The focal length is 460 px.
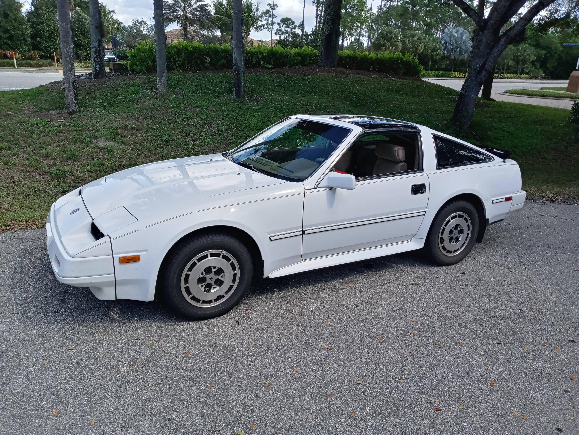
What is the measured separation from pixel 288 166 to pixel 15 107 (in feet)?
32.0

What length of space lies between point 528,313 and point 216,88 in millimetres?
11042

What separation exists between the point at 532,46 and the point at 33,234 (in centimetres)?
5793

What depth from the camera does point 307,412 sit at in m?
2.73

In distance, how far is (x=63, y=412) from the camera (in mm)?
2631

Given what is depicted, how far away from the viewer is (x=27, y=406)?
2658mm

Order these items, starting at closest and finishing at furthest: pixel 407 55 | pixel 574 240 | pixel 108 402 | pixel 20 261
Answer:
pixel 108 402 → pixel 20 261 → pixel 574 240 → pixel 407 55

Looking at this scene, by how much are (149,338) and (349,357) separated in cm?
148

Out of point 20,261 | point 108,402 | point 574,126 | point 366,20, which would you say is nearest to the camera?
point 108,402

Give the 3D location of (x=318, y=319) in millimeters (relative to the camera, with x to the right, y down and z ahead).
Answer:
(242, 844, 3795)

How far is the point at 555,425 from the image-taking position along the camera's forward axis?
8.86 feet

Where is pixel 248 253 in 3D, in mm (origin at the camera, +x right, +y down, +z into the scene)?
(-335, 295, 3764)

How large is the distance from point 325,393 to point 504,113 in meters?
14.3

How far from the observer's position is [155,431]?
99.7 inches

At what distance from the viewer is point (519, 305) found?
4164 millimetres

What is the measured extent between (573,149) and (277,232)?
10.7 meters

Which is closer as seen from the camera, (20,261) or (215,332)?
(215,332)

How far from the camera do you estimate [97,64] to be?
14.1 meters

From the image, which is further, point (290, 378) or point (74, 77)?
point (74, 77)

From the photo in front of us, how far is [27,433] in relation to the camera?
246 cm

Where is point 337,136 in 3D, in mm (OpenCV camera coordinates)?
(460, -785, 4422)

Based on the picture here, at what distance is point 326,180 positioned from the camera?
4039 millimetres

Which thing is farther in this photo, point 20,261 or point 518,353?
point 20,261
